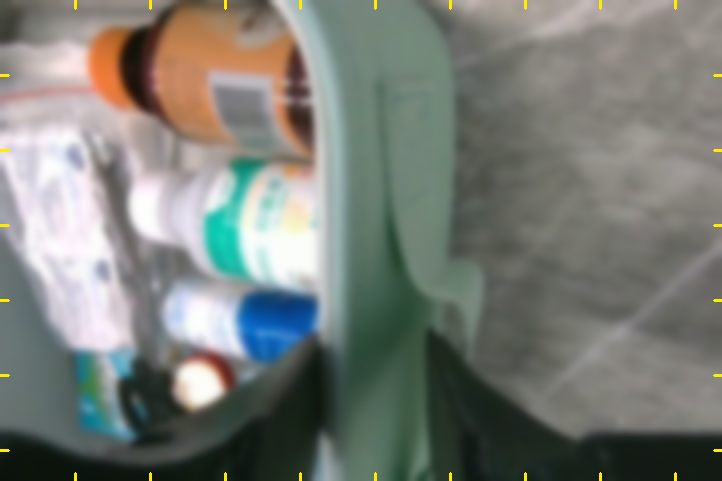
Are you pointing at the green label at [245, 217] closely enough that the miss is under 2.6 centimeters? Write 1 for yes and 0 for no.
0
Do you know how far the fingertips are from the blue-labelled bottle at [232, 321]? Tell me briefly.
roughly 7.2 centimeters
